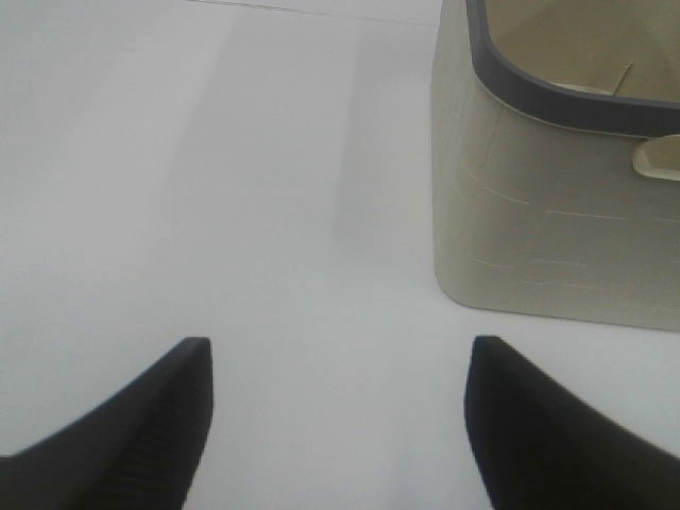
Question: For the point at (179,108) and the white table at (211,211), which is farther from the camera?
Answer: the point at (179,108)

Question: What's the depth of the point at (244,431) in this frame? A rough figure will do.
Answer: 35cm

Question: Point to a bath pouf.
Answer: I can't answer that: there isn't a bath pouf in the photo.

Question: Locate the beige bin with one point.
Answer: (531,234)

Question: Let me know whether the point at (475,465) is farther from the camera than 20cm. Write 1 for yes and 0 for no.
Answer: 1

